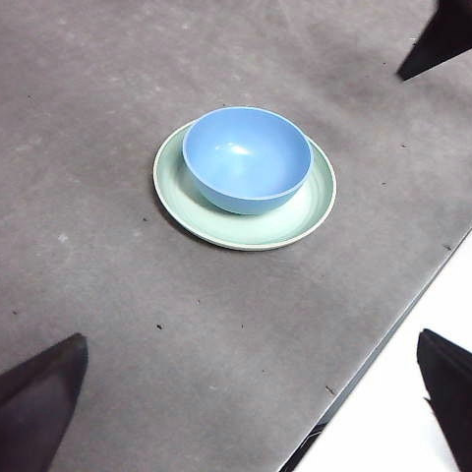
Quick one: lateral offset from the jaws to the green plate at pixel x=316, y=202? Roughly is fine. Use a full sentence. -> Seen from the wrist camera, the green plate at pixel x=316, y=202 is offset from the fingertips by 7 cm to the right.
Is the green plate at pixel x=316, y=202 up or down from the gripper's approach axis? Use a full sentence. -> For pointing at the green plate at pixel x=316, y=202, the required vertical shift in the end effector's frame is down.
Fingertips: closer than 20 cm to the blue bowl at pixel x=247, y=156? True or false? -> false
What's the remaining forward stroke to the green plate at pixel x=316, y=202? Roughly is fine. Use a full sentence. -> The forward distance from the fingertips along the tool axis to the green plate at pixel x=316, y=202 is 38 cm.
